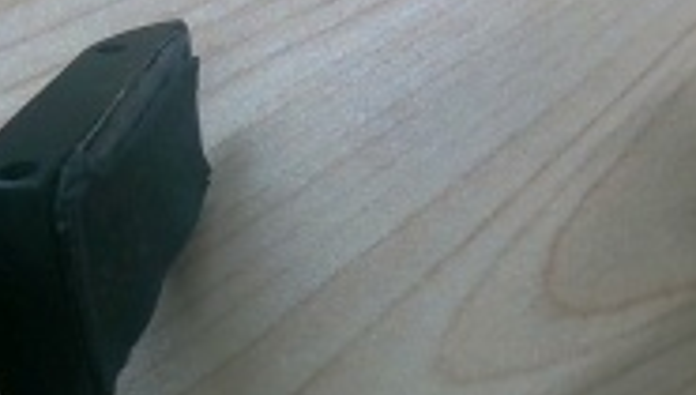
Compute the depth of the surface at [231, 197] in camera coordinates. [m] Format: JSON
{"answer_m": 0.108}

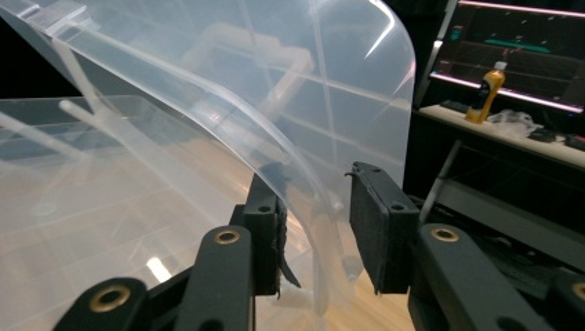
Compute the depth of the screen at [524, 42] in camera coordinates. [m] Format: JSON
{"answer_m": 1.212}

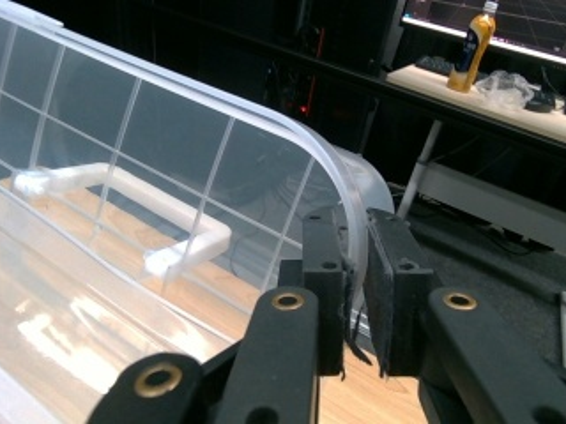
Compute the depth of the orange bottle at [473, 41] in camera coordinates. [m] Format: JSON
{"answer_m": 0.965}

